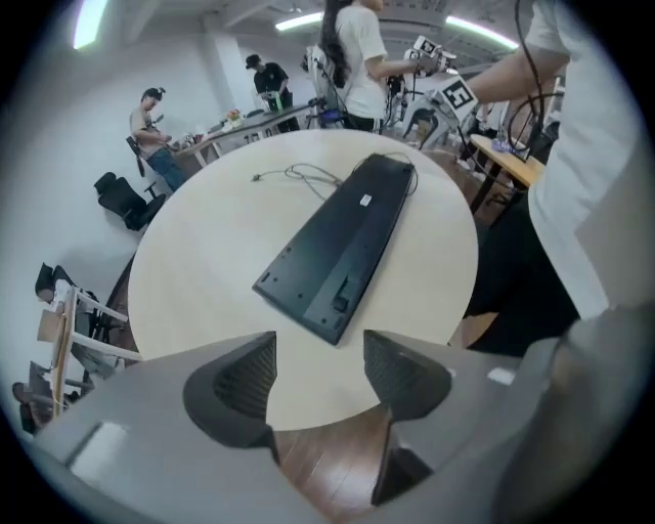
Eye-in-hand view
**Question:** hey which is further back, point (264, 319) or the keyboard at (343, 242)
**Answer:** The keyboard at (343, 242)

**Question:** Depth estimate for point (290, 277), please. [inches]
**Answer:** 7.8 inches

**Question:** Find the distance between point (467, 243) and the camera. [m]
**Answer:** 0.216 meters

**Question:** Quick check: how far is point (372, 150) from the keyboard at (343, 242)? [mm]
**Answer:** 384 millimeters

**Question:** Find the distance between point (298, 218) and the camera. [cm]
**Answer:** 27.6 centimeters

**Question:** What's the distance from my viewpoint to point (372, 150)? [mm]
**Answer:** 409 millimeters

